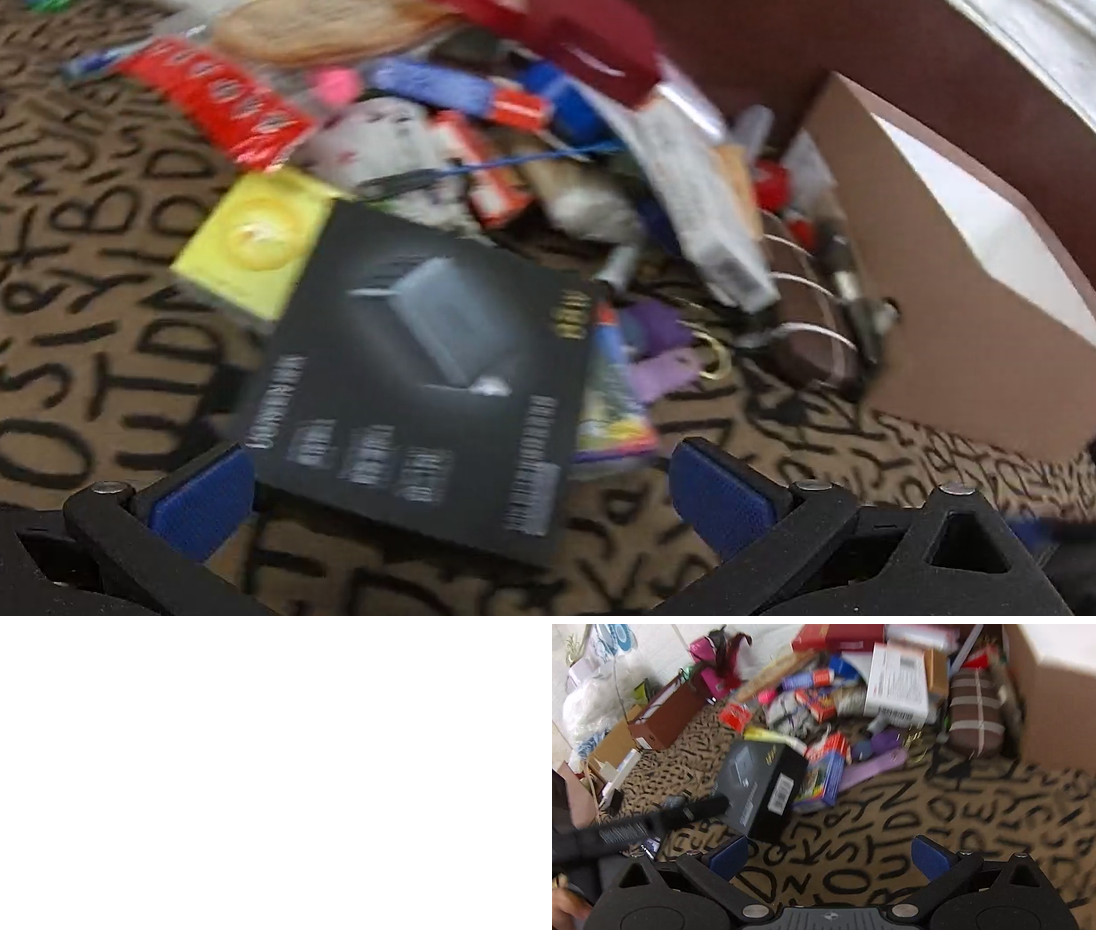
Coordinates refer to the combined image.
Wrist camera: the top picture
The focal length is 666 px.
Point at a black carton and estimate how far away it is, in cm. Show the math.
Location: (429, 370)
Endpoints: (272, 332), (580, 430)
Apparent size = √((580 − 272)² + (430 − 332)²) = 323 px
Physical size ≈ 9.8 cm
Distance from the camera = focal length × physical size / apparent size = 666 × 9.8 / 323 = 20.2 cm
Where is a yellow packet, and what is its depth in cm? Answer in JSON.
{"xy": [261, 242], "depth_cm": 25.9}
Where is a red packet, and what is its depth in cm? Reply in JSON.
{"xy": [226, 103], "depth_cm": 26.3}
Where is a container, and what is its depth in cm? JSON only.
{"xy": [971, 326], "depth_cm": 30.4}
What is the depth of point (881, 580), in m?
0.060
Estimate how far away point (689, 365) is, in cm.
33.0
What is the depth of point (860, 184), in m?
0.414
